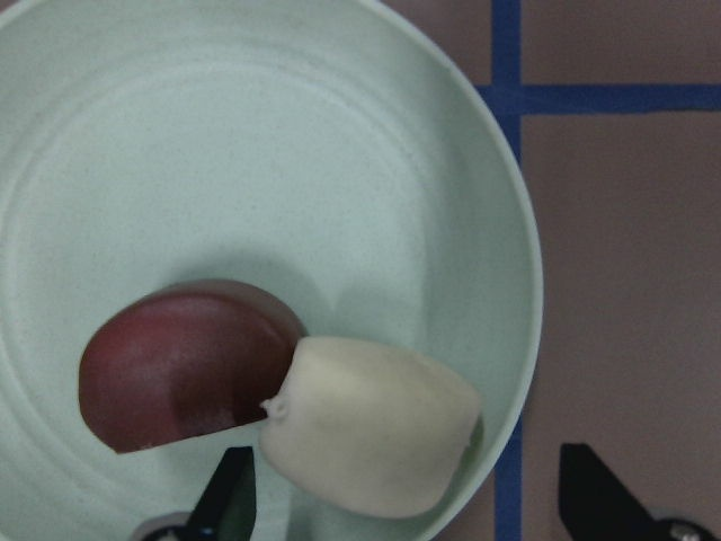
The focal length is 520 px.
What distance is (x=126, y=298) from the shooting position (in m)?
0.175

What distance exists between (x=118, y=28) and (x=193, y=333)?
9.6cm

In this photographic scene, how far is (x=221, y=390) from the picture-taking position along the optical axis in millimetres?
140

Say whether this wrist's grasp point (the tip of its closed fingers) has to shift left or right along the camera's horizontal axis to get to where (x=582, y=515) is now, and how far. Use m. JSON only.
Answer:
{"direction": "right", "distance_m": 0.042}

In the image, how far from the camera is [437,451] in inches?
5.26

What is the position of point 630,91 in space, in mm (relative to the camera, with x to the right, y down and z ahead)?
(90, -60, 176)

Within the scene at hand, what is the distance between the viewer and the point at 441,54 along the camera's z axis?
147 mm

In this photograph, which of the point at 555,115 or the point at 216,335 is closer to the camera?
the point at 216,335

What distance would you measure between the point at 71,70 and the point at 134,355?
0.092 meters

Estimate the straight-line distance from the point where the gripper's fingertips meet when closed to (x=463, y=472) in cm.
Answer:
1.9

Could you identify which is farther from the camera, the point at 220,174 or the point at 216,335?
the point at 220,174

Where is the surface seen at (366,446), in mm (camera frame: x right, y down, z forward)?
(0, 42, 124)

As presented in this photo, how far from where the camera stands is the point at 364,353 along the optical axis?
0.442 feet

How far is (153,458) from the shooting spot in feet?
0.586

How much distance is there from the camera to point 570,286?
0.181m

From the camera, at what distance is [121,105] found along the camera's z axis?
0.168 metres

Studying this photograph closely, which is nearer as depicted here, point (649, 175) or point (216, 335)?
point (216, 335)

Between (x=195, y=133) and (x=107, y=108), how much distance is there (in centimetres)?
2.8

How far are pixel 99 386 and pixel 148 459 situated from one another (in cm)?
5.4

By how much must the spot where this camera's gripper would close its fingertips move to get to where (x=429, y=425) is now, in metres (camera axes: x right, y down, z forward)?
(0.004, -0.019, -0.029)

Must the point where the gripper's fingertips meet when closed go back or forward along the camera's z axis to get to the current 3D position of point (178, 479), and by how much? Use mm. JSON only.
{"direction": "forward", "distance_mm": 19}

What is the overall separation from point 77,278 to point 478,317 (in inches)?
5.24

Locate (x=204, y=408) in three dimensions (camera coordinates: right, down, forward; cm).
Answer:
(-4.3, 3.7, 14.0)

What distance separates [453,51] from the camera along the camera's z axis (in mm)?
174

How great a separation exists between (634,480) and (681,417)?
28 mm
